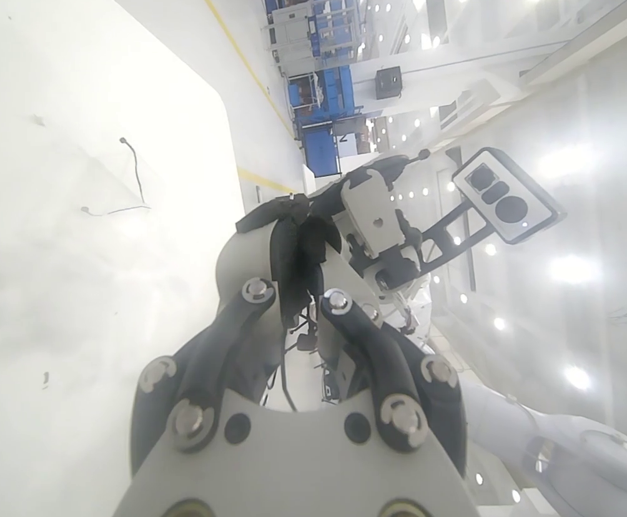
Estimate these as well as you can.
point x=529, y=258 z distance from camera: 4.73 m.
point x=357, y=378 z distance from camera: 0.08 m.
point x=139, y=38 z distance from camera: 0.36 m.
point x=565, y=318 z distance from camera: 4.38 m.
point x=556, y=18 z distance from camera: 3.43 m.
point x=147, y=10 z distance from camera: 1.40 m.
